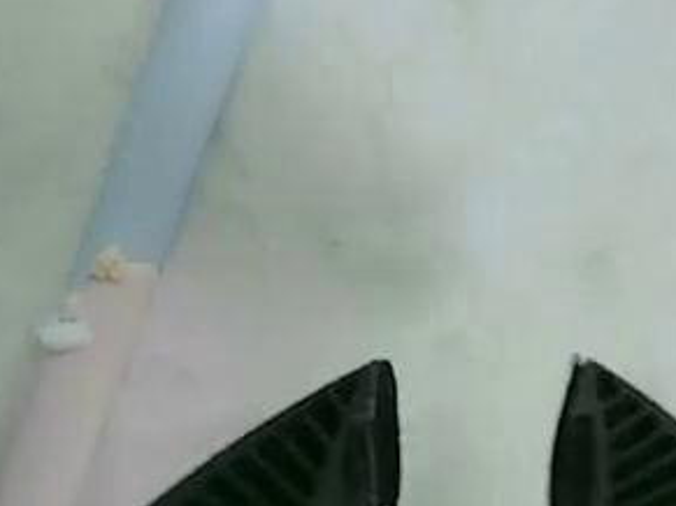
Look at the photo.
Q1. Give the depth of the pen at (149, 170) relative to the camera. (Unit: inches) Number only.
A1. 6.5

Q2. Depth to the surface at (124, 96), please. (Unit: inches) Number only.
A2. 6.7

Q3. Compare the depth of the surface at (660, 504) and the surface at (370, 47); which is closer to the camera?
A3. surface at (660, 504)

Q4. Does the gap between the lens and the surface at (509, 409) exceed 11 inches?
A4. nope

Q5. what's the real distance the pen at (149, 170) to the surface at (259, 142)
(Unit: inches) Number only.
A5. 0.7

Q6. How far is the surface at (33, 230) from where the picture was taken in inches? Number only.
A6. 6.9

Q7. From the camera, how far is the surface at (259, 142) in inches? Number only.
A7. 6.5

